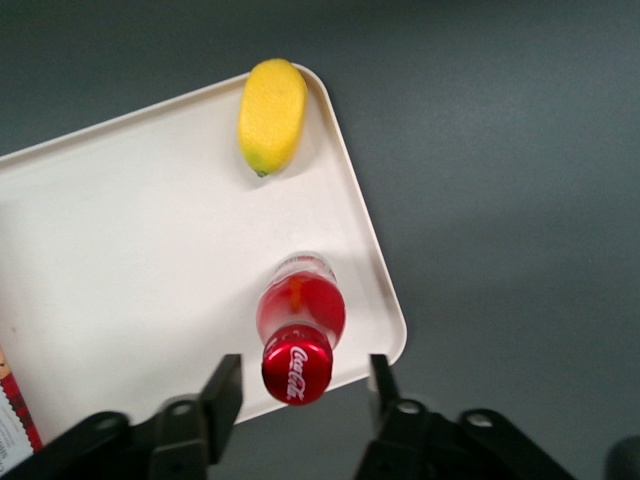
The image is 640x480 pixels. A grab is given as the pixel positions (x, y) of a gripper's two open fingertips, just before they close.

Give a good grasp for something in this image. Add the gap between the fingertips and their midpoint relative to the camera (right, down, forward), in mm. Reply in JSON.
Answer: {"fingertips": [[230, 115], [317, 133]], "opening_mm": 69, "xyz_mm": [-39, -90, 300]}

